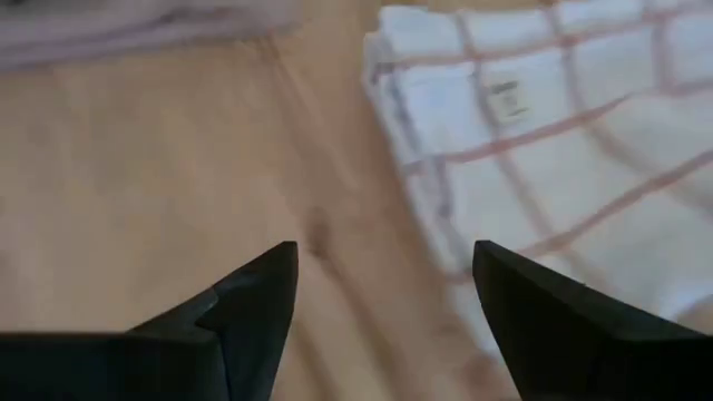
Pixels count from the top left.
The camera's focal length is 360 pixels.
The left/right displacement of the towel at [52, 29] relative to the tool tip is 19.1 centimeters to the left.
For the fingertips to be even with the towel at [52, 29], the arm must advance 14.1 centimeters.
